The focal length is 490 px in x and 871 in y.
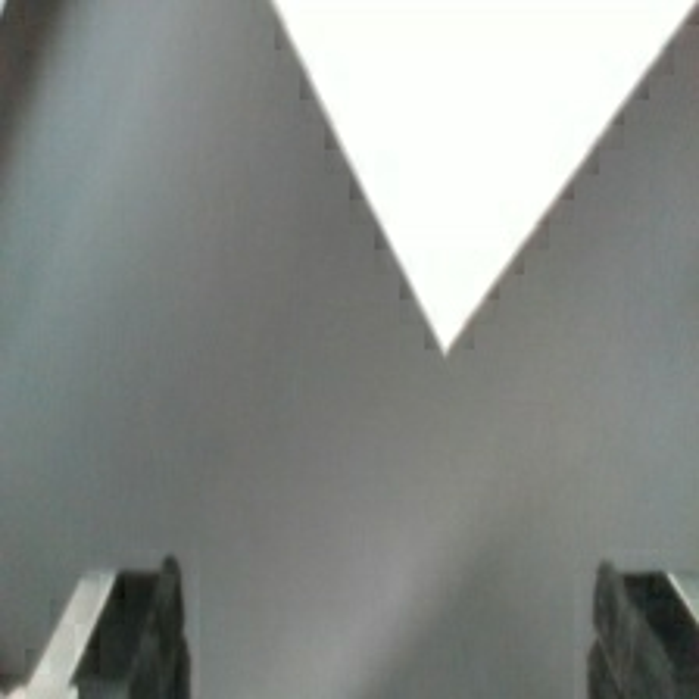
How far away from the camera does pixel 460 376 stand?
0.15m

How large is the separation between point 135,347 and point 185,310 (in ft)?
0.07

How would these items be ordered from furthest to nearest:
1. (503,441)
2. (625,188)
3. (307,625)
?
(307,625), (503,441), (625,188)

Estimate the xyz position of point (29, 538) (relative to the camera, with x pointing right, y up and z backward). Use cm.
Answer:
(-12.4, -4.2, -18.8)

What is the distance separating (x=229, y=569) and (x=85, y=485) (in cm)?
5.4

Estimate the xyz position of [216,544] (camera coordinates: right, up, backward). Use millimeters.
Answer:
(-50, -41, -179)

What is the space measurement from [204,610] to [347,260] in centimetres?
9.7

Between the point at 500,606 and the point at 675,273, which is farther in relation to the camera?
the point at 500,606

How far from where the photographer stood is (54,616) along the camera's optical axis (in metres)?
0.20

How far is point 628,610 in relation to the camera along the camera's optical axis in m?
0.08

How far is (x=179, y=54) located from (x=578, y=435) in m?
0.14

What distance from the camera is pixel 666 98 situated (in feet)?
0.42

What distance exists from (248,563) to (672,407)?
5.57 inches

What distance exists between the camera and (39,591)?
19.4cm

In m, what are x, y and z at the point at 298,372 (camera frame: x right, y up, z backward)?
(-0.018, -0.005, -0.159)

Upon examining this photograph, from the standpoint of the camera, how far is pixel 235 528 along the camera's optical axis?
0.579 feet

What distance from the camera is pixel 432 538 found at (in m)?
0.17

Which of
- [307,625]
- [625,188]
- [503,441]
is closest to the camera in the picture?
[625,188]

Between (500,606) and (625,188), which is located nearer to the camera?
(625,188)

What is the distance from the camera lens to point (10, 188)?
0.15 m

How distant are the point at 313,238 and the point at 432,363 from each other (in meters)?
0.04

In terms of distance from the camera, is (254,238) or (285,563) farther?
(285,563)

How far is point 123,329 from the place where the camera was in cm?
16.3
